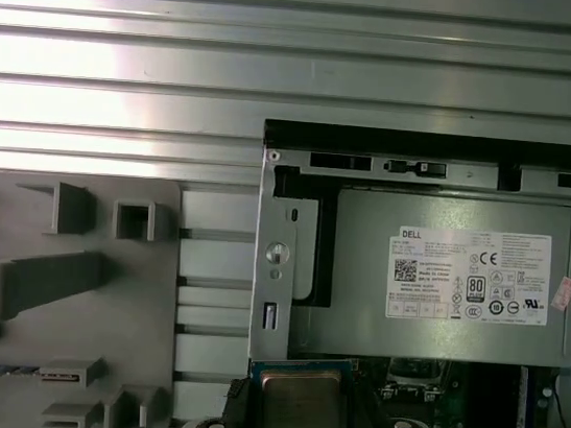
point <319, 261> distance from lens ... 17.7 cm
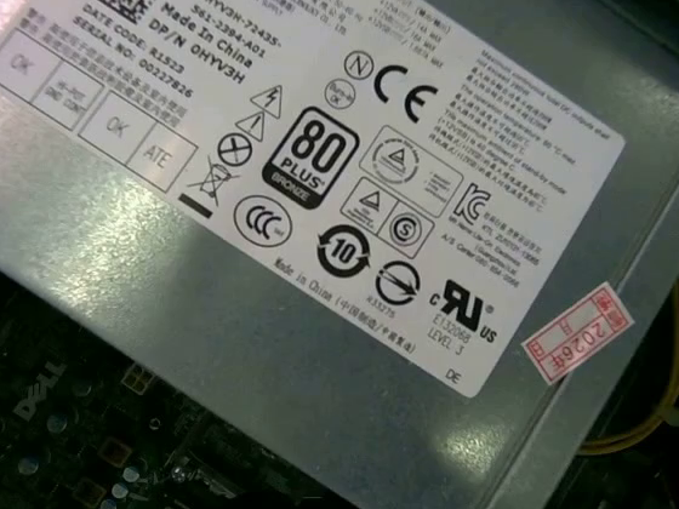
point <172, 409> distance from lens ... 19.6 cm
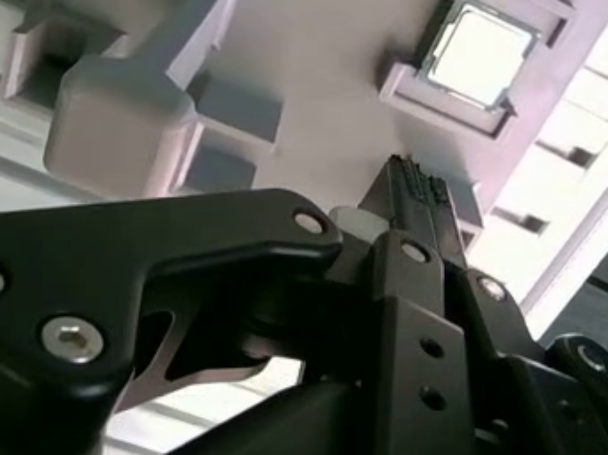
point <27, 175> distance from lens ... 34.2 cm
